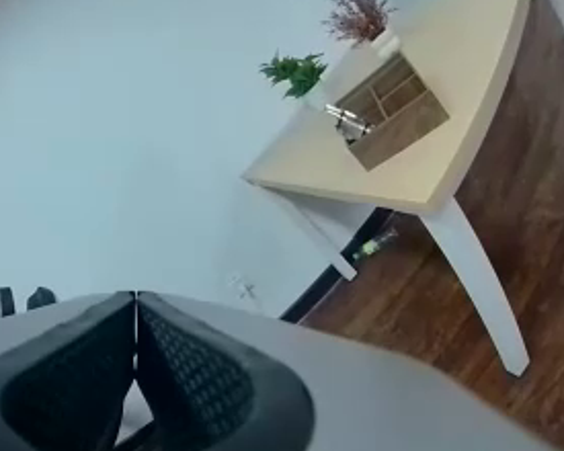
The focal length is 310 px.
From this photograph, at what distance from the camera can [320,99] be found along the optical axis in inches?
45.53

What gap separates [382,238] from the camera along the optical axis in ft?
5.392

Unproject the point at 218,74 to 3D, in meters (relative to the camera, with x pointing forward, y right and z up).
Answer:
(1.287, -0.248, 0.671)

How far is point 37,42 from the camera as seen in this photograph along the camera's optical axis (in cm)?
90.4

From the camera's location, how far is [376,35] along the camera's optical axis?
3.181 feet

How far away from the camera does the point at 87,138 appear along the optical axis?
110.2cm

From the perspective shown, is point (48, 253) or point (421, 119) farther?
point (48, 253)

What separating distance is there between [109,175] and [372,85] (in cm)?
106.6

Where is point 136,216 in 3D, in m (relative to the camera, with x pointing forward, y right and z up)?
(1.267, -0.617, 0.020)

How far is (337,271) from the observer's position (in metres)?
1.689

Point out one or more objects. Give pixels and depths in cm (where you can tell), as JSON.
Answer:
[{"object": "light wooden table", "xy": [462, 117]}, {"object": "brown wooden box", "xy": [388, 105], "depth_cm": 63.0}]

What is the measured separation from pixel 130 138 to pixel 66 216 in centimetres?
45.8

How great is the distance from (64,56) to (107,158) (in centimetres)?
52.6

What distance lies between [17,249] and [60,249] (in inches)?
8.30

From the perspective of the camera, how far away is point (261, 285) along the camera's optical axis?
1565 millimetres

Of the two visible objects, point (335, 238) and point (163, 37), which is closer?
point (163, 37)

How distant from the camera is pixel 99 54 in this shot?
1.043 meters
